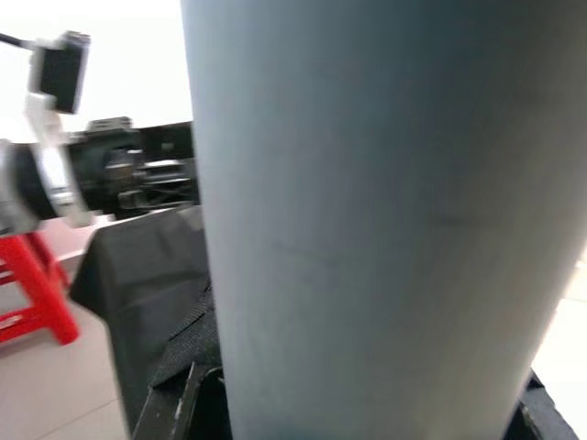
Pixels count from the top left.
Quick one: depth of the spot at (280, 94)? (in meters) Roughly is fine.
0.04 meters
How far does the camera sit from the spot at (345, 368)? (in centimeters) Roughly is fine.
5 centimeters
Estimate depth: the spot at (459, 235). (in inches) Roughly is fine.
2 inches
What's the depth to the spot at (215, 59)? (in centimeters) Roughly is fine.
5 centimeters
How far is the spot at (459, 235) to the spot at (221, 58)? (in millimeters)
37 millimeters
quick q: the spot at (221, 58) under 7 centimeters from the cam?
Yes
